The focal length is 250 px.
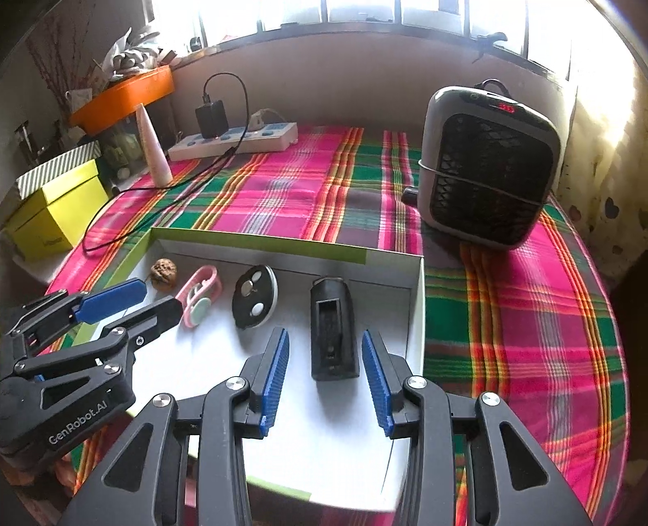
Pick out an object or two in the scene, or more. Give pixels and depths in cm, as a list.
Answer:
- black boxy plastic holder (333, 331): 14.0 cm

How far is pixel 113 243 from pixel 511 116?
1.470ft

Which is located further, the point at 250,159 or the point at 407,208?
the point at 250,159

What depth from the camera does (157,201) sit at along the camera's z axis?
1.004 feet

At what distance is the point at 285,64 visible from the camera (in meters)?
0.39

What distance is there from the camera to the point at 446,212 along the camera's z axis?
0.19 meters

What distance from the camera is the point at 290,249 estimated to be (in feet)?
0.58

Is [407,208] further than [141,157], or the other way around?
[141,157]

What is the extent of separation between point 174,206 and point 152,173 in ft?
0.35

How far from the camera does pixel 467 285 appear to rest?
179 mm

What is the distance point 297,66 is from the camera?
0.39 meters

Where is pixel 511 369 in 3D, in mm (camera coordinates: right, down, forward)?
(132, 73, 128)

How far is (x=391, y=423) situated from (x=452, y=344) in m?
0.11

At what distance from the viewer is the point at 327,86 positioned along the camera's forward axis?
41.4 cm

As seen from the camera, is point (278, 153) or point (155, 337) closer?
point (155, 337)

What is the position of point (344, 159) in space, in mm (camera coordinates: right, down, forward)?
(29, -144, 329)

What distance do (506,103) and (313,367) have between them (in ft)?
0.74

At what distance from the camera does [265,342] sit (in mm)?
159
